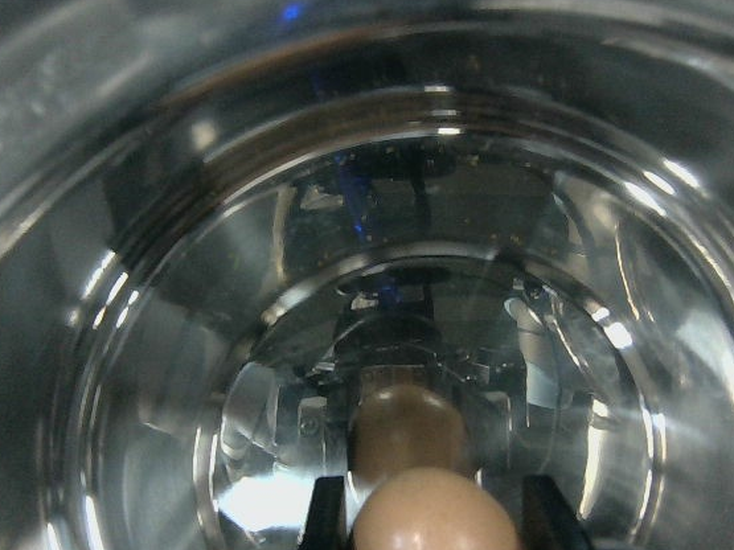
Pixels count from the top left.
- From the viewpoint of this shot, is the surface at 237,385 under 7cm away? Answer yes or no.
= No
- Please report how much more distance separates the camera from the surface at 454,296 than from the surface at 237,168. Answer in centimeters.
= 2.6
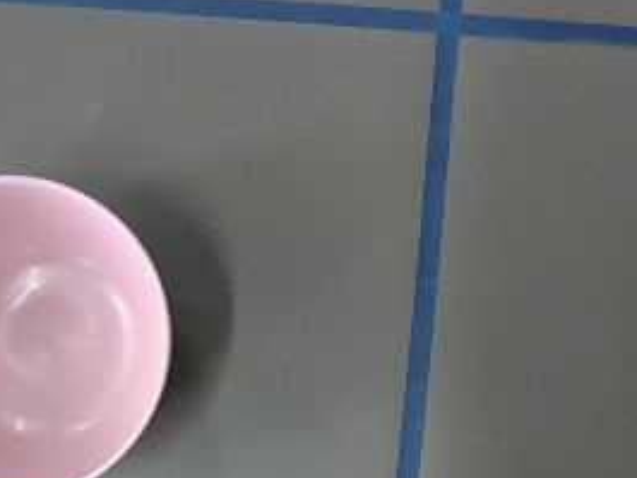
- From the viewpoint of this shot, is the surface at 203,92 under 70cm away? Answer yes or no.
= Yes
